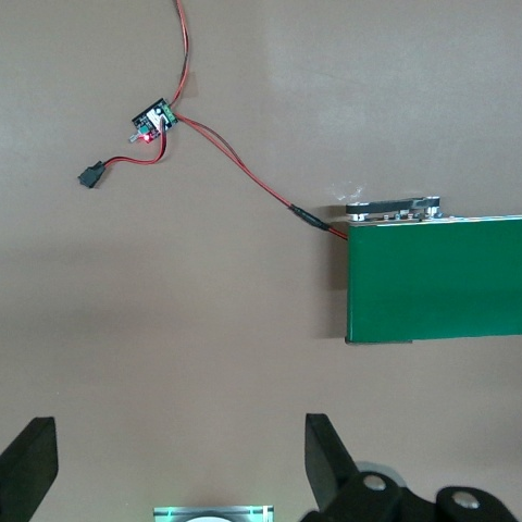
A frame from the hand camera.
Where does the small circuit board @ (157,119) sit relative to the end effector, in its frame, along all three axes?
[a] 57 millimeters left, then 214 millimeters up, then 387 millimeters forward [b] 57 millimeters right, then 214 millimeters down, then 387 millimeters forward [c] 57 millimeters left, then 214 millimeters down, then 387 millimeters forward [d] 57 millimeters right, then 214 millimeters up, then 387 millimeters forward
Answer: a
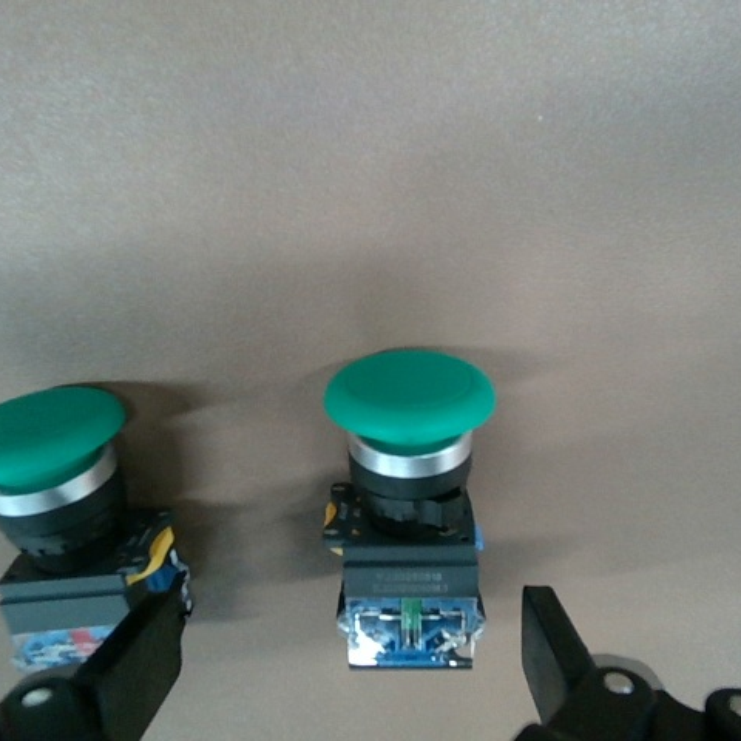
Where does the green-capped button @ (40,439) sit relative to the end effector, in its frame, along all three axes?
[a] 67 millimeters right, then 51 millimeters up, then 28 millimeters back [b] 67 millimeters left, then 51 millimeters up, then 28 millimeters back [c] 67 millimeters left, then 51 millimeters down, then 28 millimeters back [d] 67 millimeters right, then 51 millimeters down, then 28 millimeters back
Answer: b
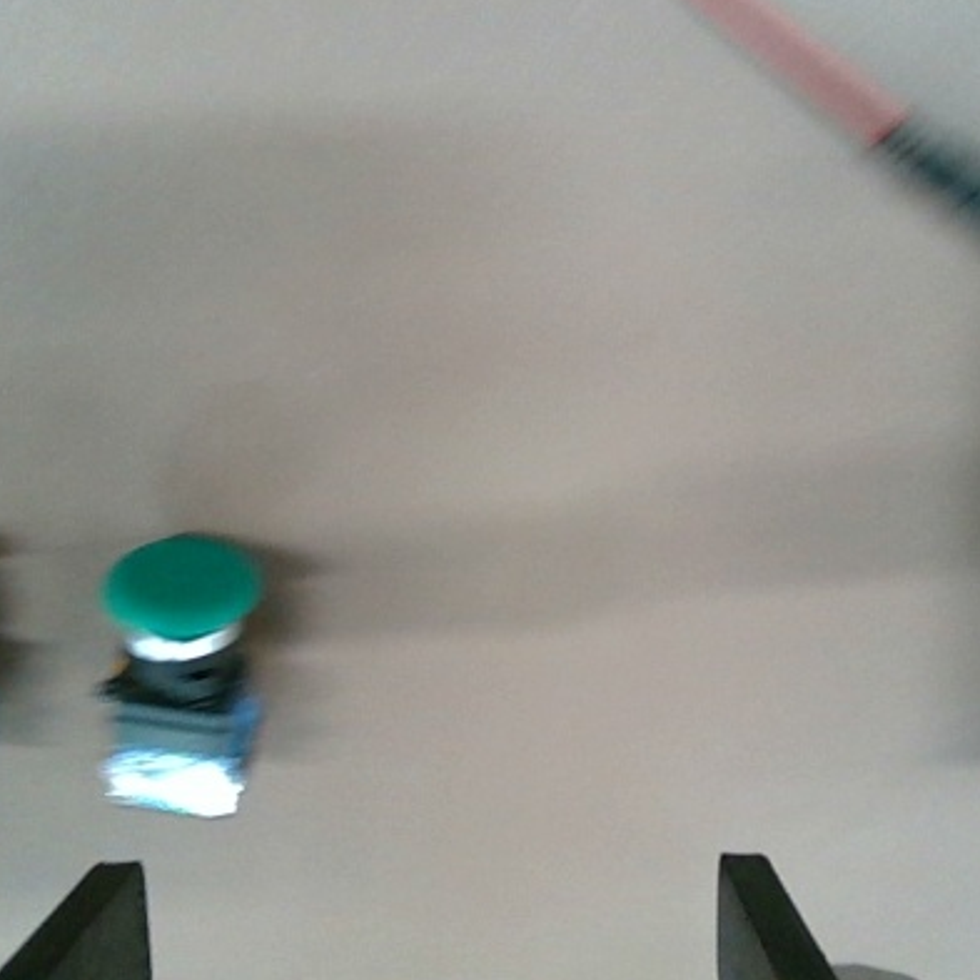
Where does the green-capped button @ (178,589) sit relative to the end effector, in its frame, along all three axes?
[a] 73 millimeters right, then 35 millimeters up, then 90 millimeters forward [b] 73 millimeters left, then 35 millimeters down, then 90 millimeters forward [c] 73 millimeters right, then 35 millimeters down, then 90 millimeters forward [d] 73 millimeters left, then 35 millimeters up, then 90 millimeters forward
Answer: d
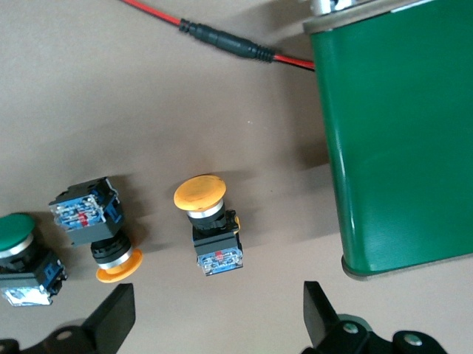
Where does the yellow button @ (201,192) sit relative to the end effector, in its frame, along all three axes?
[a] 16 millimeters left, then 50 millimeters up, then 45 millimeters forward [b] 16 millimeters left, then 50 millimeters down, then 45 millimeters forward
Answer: a
